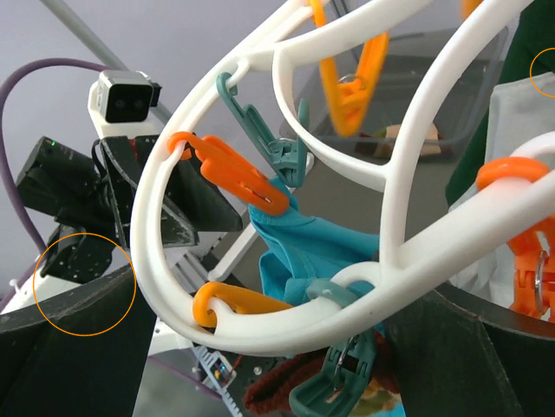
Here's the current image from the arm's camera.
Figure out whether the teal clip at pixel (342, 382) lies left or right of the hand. right
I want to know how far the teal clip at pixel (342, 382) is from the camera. 11.1 cm
